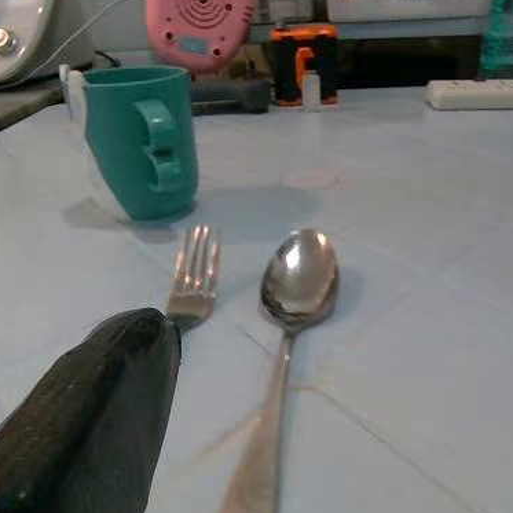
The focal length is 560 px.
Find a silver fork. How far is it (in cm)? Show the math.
Pixel: (195, 277)
Opposite edges: (174, 274), (216, 282)
Apparent size = sqrt((216 - 174)^2 + (282 - 274)^2) = 43 px
Physical size: about 2.3 cm
Depth = focal length * physical size / apparent size = 560 * 2.3 / 43 = 30.0 cm
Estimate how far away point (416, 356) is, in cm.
25.6
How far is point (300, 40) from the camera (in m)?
0.666
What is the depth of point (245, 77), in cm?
69.5
